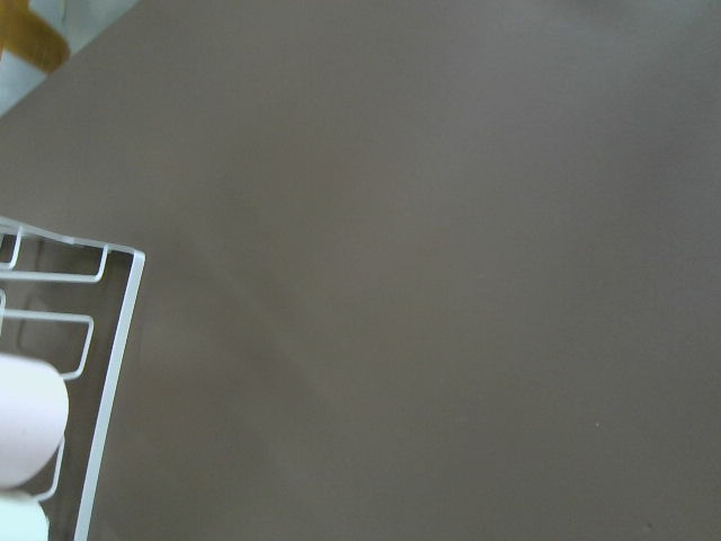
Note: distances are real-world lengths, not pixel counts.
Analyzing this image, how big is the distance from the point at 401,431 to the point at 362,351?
0.179 feet

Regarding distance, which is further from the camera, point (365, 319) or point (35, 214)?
point (35, 214)

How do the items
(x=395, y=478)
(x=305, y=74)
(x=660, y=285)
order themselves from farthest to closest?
(x=305, y=74)
(x=660, y=285)
(x=395, y=478)

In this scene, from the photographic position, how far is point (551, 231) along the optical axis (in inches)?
13.90

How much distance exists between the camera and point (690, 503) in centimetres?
31.8

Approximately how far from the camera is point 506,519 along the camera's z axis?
314mm

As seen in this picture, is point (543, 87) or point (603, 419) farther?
point (543, 87)

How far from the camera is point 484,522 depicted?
31.4 cm

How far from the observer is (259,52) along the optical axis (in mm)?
381

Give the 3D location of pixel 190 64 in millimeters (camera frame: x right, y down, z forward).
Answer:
(-124, -152, 381)

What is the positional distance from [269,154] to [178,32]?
12.0cm

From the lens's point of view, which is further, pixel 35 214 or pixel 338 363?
pixel 35 214

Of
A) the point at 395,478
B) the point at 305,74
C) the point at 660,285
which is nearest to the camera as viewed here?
the point at 395,478

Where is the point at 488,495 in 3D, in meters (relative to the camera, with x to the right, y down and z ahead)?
(0.077, 0.134, 0.317)

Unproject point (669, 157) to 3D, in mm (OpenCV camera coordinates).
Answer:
(221, -83, 374)

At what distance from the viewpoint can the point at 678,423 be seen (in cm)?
32.7

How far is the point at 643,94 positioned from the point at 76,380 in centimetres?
44.9

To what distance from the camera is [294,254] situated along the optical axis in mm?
346

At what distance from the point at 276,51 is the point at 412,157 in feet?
0.421

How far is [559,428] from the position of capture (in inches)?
12.71

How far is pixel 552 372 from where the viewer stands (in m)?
0.330

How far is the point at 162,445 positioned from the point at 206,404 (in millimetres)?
37

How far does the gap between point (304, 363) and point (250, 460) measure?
67mm
